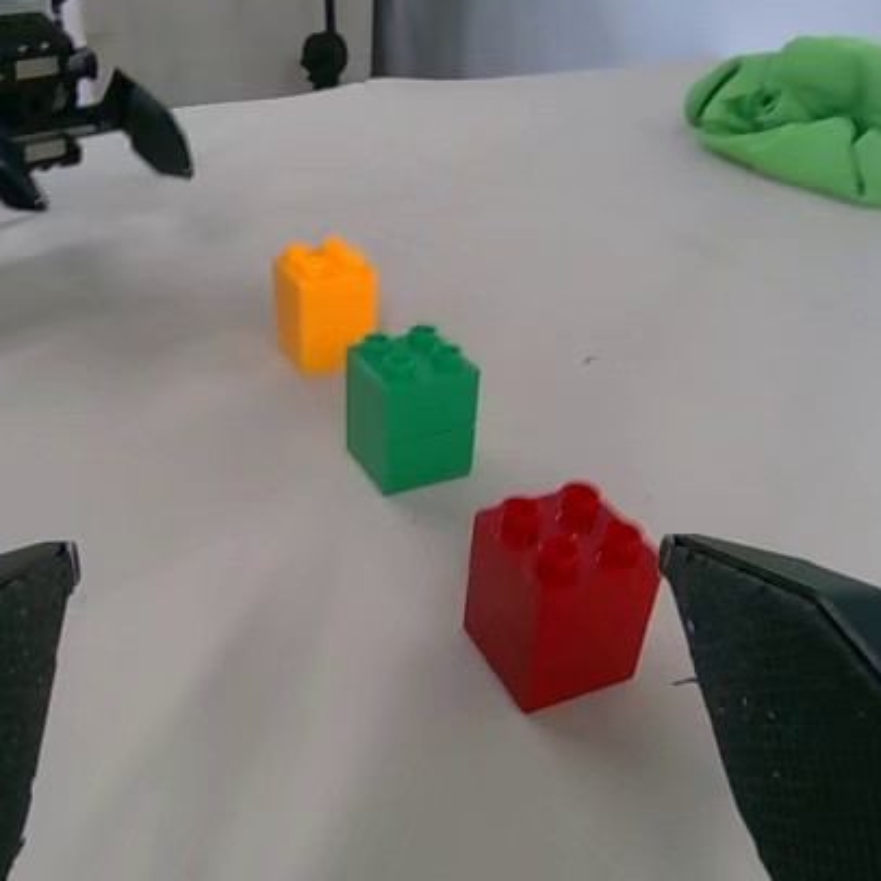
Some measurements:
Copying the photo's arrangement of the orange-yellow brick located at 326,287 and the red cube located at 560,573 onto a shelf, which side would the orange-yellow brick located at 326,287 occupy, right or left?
left
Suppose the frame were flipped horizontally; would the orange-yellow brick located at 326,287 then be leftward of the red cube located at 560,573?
no
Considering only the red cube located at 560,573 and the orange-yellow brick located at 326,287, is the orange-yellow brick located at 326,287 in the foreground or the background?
the background
